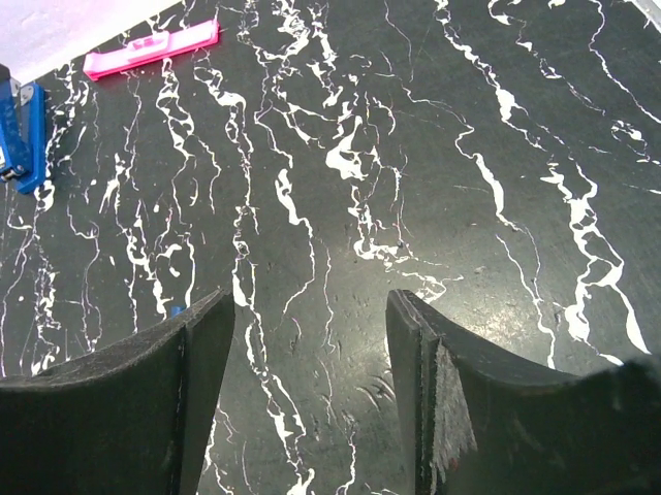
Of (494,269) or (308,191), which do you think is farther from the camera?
(308,191)

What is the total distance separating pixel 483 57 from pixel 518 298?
0.191 meters

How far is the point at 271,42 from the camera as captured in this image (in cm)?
38.7

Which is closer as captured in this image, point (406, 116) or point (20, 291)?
point (406, 116)

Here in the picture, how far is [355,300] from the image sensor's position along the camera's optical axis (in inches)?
10.95

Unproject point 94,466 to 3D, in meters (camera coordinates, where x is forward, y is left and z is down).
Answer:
(0.063, 0.037, 0.034)

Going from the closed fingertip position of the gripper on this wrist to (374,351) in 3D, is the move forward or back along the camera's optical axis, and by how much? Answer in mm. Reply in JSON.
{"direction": "forward", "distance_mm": 114}

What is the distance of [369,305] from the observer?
274 millimetres

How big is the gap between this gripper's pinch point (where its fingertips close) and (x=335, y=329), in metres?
0.132

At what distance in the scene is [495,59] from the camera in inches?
12.17

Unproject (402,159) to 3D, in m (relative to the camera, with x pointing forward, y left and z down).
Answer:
(0.304, -0.053, -0.069)

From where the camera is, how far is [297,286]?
294 mm

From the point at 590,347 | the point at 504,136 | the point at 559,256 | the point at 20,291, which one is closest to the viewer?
the point at 590,347

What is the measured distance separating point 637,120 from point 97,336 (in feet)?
1.404

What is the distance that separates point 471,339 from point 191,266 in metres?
0.275

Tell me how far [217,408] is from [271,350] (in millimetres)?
55

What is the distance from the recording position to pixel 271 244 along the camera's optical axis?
31.3 cm

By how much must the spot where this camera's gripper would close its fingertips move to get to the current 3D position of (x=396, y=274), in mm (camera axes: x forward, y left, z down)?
(126, -52, -1)

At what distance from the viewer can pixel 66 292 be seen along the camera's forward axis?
14.08 inches

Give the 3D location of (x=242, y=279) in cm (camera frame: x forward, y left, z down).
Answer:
(31.0, 6.8, 2.2)

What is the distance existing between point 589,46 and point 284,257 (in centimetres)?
26.9

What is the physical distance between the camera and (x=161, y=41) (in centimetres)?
41.9

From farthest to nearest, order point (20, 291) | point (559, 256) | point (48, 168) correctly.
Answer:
1. point (48, 168)
2. point (20, 291)
3. point (559, 256)

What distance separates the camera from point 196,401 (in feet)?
0.343

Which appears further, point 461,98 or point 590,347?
point 461,98

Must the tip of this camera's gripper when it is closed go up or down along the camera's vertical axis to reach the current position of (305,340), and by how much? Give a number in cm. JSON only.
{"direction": "down", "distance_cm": 4.5}

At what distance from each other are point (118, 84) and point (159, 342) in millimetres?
444
